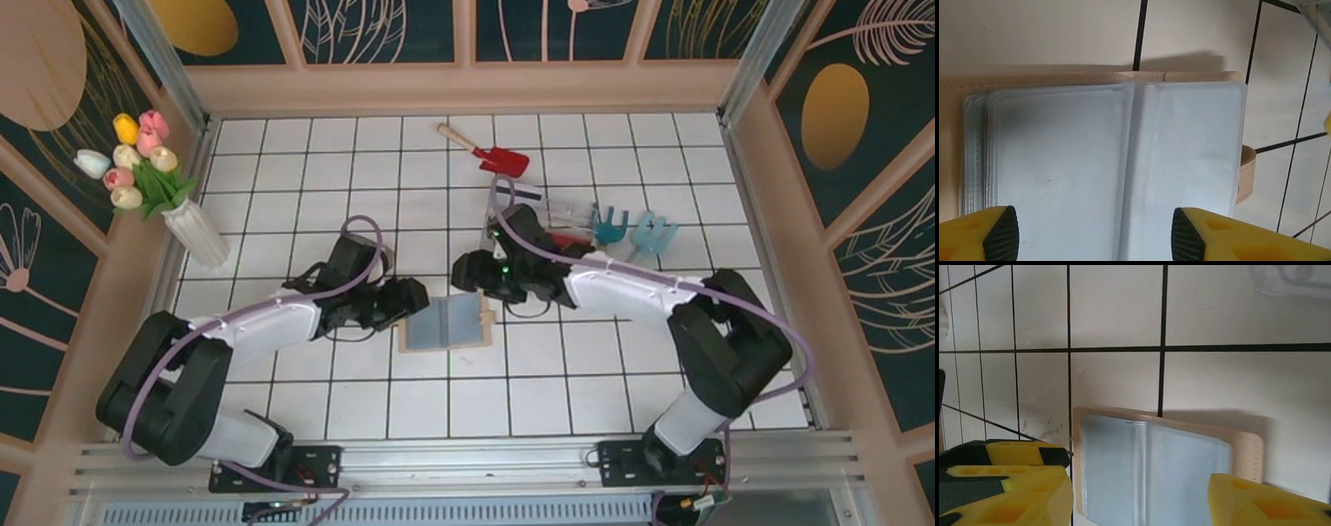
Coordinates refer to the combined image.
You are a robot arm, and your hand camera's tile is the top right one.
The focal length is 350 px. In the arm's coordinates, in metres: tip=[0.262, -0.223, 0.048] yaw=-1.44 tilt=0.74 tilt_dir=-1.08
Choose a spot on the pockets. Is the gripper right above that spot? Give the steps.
Pockets: at (1101, 173)
Where the gripper would land: (1036, 183)
Error right in the picture ≈ 0.028 m
Error up in the picture ≈ -0.005 m, after correcting for the viewing angle (in raw pixels, the point is above the landing spot)
Picture right, in the arm's axes = (cos(yaw), sin(yaw)) = (cos(-1.44), sin(-1.44)) = (0.130, -0.991)
Picture up, in the arm's axes = (-sin(yaw), cos(yaw)) = (0.991, 0.130)
Move = error right * picture right + error up * picture up = 0.028 * (0.130, -0.991) + (-0.005) * (0.991, 0.130) = (-0.001, -0.028) m
Goal = tip + move = (0.262, -0.223) + (-0.001, -0.028) = (0.261, -0.251) m
Distance to move = sqrt((-0.001)^2 + (-0.028)^2) = 0.028 m
Lined up (within 0.02 m)? 0.028 >= 0.02, so no
